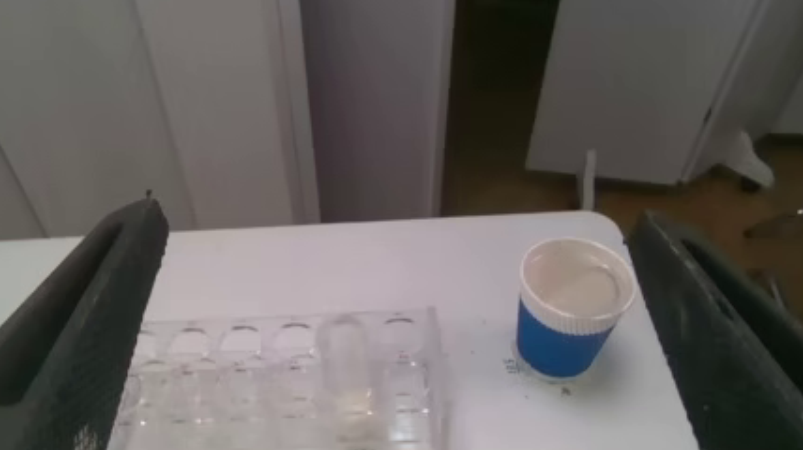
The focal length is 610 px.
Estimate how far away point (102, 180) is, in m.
1.45
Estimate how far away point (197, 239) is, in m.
0.59
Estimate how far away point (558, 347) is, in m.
0.42
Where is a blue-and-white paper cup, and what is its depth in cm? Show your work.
Position in the image: (578, 276)
Endpoints: (572, 378), (580, 240)
Apparent size = √((580 − 572)² + (378 − 240)²) = 138 px
Actual size ≈ 10.1 cm
Distance = focal length × actual size ÷ apparent size = 610 × 10.1 ÷ 138 = 44.6 cm
